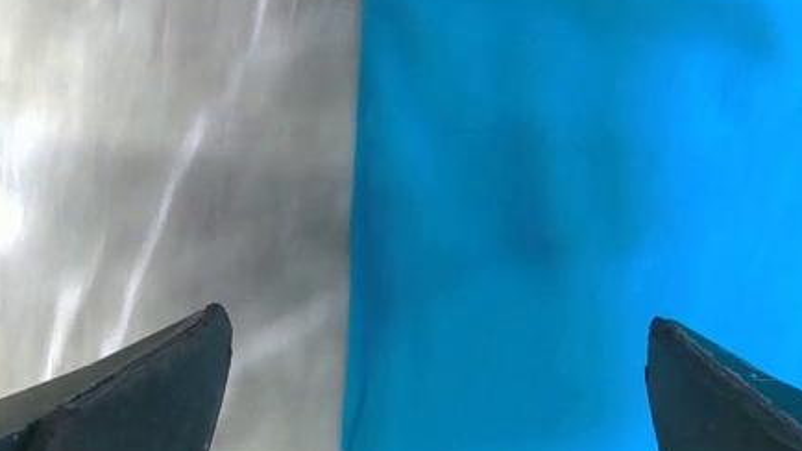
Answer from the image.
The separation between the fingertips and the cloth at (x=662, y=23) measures 4.8 inches.
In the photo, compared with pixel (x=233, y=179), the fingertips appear lower.
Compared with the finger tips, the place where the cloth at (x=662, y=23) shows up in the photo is higher.
